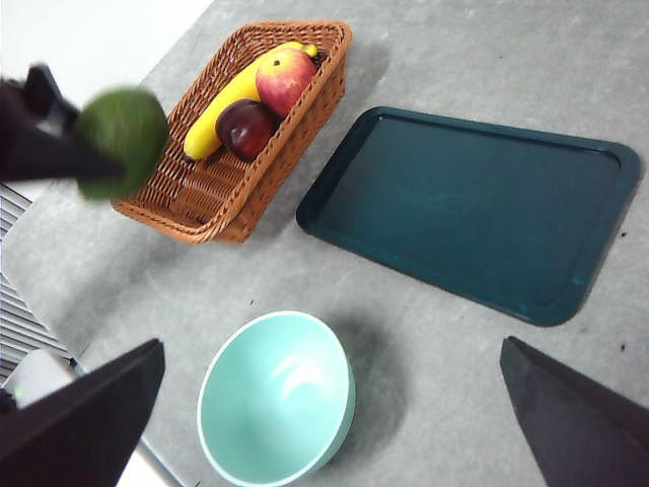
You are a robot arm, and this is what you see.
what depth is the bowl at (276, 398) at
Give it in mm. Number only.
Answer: 374
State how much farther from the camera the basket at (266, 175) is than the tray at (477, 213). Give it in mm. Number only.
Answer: 76
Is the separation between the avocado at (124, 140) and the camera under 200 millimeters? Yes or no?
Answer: no
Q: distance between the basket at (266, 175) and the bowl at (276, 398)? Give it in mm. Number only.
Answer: 214
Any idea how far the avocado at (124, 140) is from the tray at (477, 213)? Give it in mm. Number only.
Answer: 271
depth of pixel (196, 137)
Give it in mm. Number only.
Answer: 525
